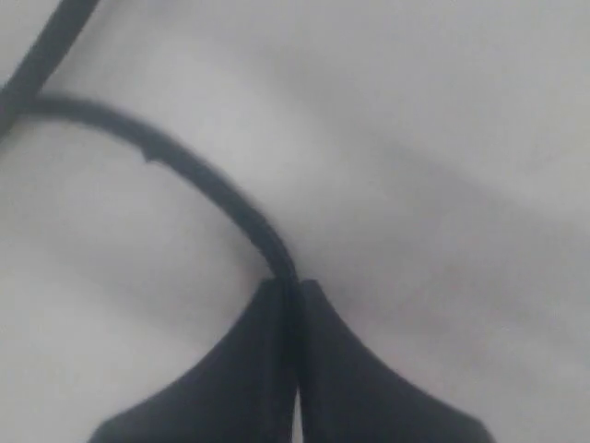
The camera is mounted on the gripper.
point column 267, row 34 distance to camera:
0.11 metres
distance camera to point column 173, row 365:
0.14 metres
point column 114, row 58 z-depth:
0.12 metres
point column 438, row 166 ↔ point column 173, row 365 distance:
0.10 metres
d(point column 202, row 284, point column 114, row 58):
0.07 metres
